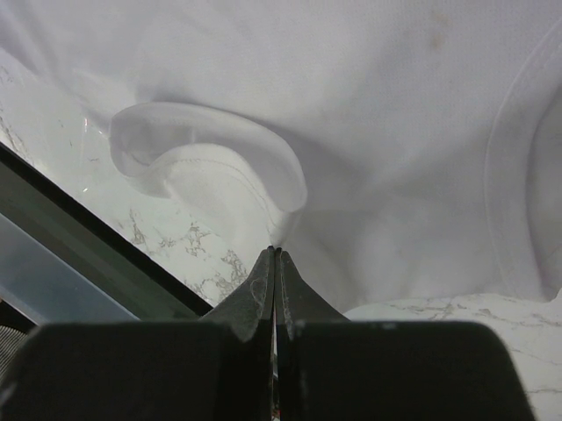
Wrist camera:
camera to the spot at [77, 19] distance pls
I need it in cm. 19.4 cm
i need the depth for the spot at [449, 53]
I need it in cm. 12.9 cm
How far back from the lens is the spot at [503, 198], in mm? 153 mm
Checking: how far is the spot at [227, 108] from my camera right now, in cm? 18.7 cm
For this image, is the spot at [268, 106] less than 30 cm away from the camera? Yes
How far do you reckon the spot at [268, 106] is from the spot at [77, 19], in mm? 124 mm
